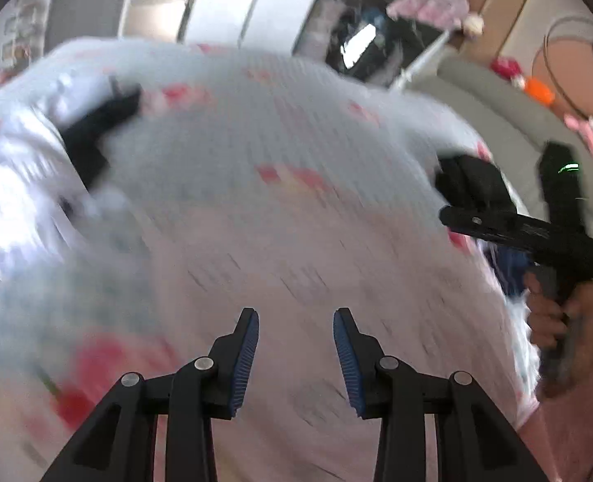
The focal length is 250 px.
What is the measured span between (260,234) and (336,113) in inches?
21.21

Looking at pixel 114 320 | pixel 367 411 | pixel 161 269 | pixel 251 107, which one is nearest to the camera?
pixel 367 411

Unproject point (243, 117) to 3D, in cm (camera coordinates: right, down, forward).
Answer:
(-9.8, -23.1, 42.6)

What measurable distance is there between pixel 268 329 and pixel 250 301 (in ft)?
0.086

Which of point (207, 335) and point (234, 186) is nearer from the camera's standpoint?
point (207, 335)

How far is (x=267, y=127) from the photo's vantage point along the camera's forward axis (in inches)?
16.82

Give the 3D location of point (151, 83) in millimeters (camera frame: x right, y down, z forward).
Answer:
(-325, -362, 422)

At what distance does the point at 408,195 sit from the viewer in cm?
44.4

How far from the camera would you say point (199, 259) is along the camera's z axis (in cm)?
19.6

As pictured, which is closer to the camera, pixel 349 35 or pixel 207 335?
pixel 207 335

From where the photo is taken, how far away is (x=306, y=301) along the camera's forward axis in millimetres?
207

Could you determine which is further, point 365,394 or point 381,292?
point 381,292

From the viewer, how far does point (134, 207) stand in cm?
21.1

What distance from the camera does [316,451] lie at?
0.416 feet

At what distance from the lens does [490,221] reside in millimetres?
211

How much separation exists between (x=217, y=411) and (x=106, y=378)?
0.362 ft

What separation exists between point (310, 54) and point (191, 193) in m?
1.849

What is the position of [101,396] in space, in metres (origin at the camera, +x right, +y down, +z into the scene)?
(-0.118, 0.093, 0.097)

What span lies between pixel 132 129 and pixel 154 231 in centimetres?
22.3

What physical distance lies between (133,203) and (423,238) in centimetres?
38.8

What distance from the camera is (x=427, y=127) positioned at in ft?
2.500

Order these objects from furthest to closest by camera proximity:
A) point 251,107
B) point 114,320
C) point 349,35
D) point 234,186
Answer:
point 349,35 > point 251,107 > point 234,186 > point 114,320

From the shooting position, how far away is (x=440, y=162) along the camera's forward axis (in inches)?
21.95
